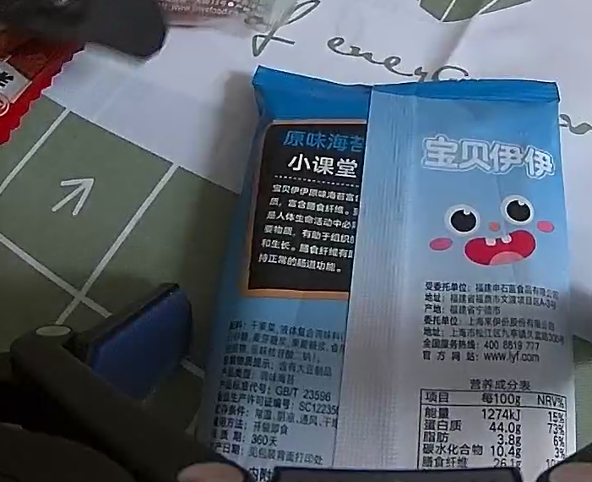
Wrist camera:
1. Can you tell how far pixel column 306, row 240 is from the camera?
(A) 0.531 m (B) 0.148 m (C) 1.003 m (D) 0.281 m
B
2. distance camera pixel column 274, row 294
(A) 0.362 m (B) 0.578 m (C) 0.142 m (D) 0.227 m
C
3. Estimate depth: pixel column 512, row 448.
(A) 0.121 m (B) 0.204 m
A
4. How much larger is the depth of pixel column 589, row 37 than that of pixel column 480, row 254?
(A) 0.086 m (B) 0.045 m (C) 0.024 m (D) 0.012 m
B
